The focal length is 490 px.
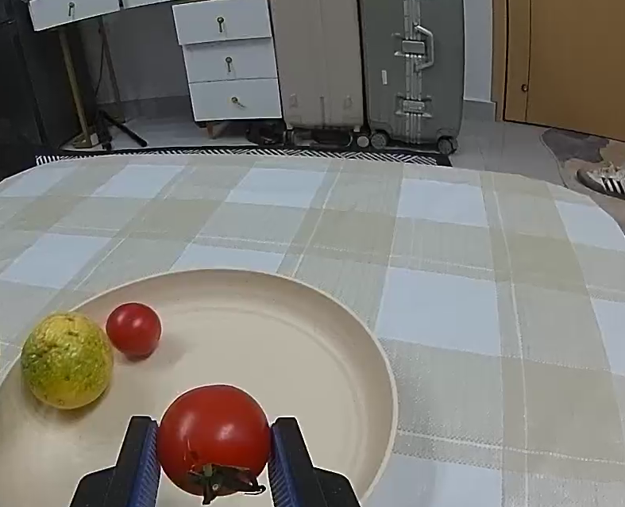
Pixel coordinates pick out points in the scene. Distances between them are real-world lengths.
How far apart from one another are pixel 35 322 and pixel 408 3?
155.8 centimetres

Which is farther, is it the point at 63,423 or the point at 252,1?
the point at 252,1

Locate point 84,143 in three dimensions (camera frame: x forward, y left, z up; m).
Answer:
(2.078, 1.043, 0.549)

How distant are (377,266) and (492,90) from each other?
204.0cm

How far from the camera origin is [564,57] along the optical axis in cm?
190.2

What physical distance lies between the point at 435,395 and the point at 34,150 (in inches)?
41.10

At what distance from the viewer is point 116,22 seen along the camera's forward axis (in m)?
2.02

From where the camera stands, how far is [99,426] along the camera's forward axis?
0.22m

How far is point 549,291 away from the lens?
0.31 metres

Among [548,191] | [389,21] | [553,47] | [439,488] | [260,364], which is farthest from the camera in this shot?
[553,47]

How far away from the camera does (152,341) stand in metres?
0.26

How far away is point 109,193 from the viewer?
0.47 meters

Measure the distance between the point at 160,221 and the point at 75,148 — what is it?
1.96 metres

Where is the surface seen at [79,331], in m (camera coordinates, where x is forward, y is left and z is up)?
(0.216, 0.113, -0.037)

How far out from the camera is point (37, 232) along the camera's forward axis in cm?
40.8

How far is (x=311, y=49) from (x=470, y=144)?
0.70m

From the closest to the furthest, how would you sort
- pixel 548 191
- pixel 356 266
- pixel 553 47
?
1. pixel 356 266
2. pixel 548 191
3. pixel 553 47

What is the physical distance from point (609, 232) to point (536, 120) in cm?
198.0

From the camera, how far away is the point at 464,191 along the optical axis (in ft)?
1.43

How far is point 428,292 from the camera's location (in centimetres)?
31.3

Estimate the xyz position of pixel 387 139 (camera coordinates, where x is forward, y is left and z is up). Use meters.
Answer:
(1.763, -0.285, 0.422)

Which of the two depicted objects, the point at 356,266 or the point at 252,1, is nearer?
the point at 356,266

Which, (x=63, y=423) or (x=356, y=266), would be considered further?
(x=356, y=266)
